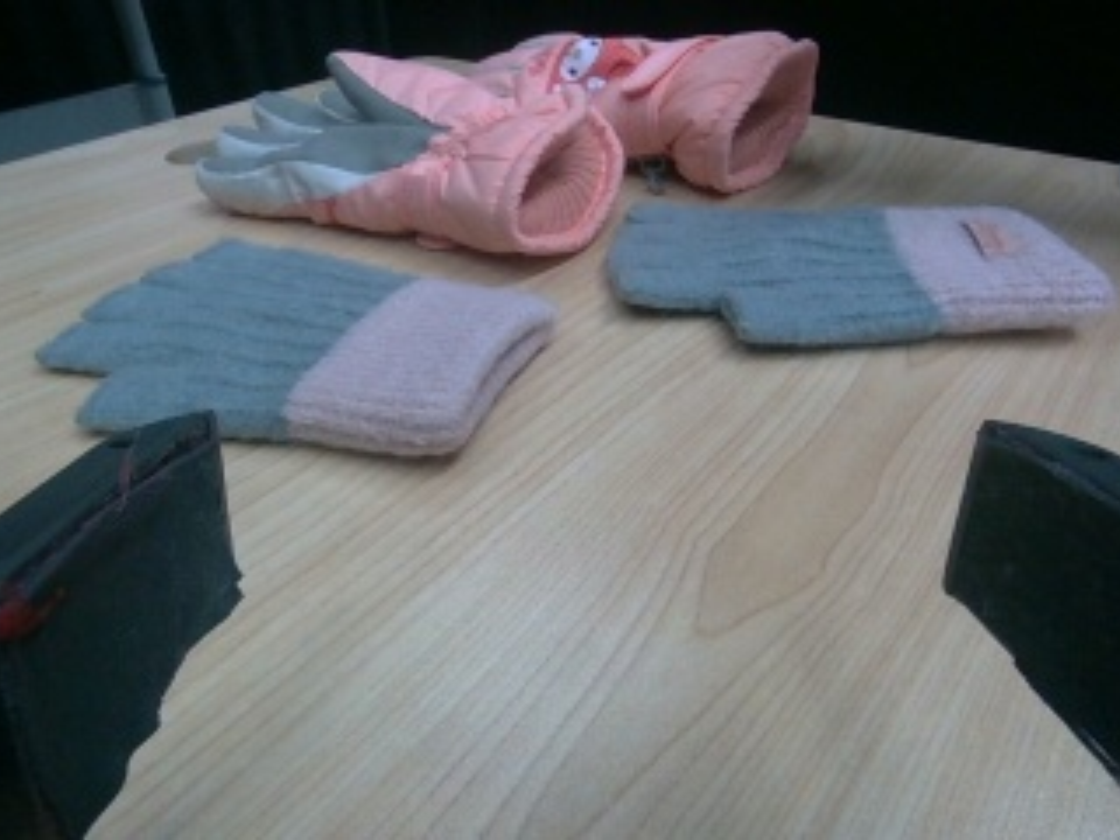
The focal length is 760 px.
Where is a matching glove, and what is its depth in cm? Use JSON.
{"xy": [880, 274], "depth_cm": 25.3}
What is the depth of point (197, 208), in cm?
36.3
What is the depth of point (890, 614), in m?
0.16
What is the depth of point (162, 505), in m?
0.08
